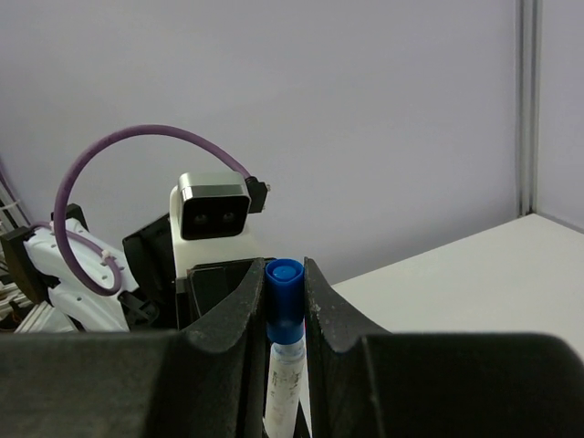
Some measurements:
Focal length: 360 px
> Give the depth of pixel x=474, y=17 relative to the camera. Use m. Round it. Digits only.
0.67
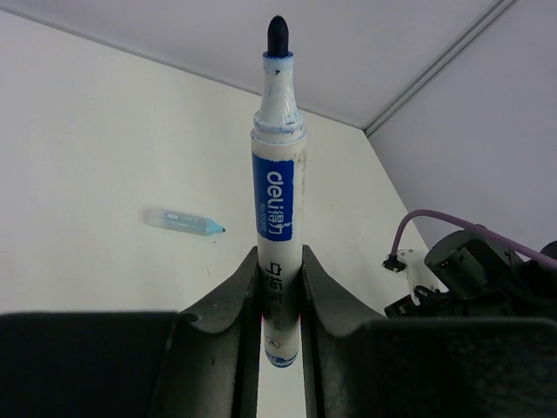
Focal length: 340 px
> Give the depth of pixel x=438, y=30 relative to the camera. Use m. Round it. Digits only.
0.78
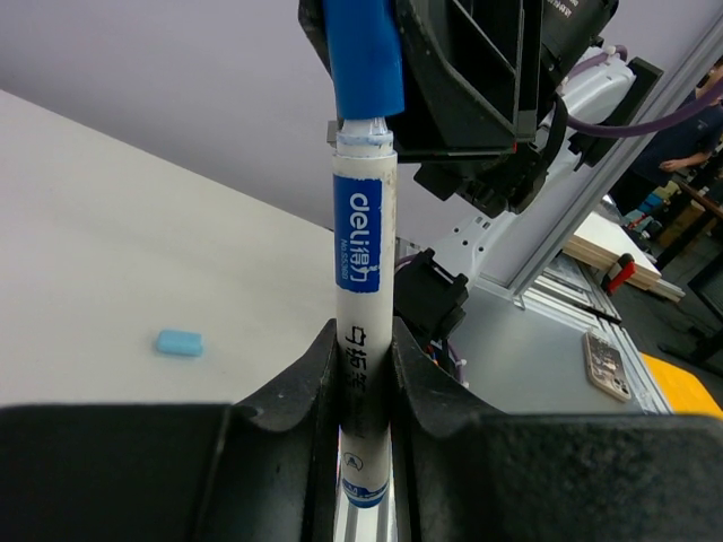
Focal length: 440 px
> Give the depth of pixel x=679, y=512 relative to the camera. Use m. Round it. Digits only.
0.03
